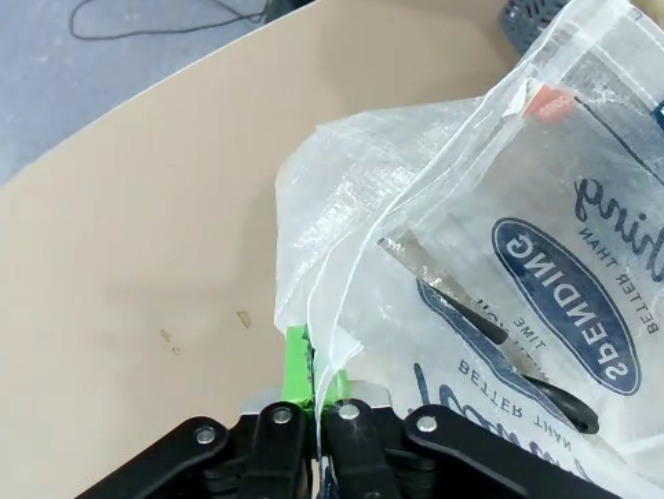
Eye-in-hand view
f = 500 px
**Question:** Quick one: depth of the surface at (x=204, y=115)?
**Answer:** 364 millimeters.

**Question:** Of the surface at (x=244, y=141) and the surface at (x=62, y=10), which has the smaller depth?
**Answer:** The surface at (x=244, y=141).

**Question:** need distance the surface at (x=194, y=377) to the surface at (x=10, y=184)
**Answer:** 215 millimeters.

